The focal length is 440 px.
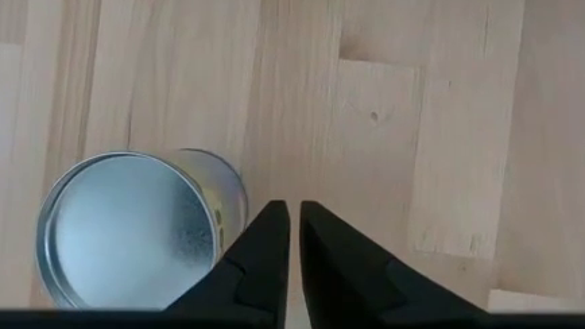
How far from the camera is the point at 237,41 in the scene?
0.796 ft

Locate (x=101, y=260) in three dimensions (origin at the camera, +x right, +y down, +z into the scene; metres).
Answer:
(-0.069, 0.035, 0.153)

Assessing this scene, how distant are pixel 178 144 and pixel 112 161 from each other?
0.09 meters

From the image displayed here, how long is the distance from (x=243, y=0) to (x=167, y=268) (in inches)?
6.25

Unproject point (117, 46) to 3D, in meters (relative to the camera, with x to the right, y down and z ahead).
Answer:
(-0.102, -0.069, 0.244)

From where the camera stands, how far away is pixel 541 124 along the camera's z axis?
24.0cm

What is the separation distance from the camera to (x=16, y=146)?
0.815ft

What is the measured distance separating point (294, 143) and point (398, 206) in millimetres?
66

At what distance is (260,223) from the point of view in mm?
90

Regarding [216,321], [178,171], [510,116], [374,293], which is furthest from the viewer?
[510,116]

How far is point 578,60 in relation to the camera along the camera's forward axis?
23.8 centimetres

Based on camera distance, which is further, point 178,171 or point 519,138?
point 519,138

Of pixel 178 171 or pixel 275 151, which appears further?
pixel 275 151

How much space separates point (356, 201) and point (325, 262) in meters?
0.16

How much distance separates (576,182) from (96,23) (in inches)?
11.00

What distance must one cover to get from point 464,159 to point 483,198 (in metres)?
0.02

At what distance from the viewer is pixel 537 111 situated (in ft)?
0.79

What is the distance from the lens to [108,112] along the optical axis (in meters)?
0.25

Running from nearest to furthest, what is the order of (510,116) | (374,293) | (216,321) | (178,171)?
(216,321)
(374,293)
(178,171)
(510,116)

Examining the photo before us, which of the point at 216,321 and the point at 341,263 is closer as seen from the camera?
the point at 216,321

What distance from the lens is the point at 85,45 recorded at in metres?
0.24

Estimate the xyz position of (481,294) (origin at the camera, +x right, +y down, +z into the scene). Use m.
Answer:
(0.100, 0.069, 0.243)

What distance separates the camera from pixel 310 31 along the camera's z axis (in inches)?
9.50
